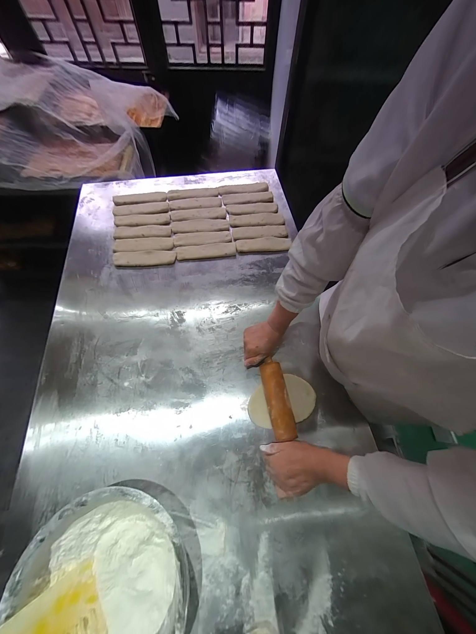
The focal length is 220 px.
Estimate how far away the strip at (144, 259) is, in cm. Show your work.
Edges: (113, 260), (176, 258)
Real span ≈ 21.0 cm
Span in the image = √((176 - 113)² + (260 - 258)²) = 63 px
Depth = focal length × real span / span in the image = 220 × 21.0 / 63 = 73.3 cm
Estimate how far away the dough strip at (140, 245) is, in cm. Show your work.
Edges: (113, 245), (173, 243)
Real span ≈ 20.7 cm
Span in the image = √((173 - 113)² + (245 - 243)²) = 60 px
Depth = focal length × real span / span in the image = 220 × 20.7 / 60 = 75.9 cm
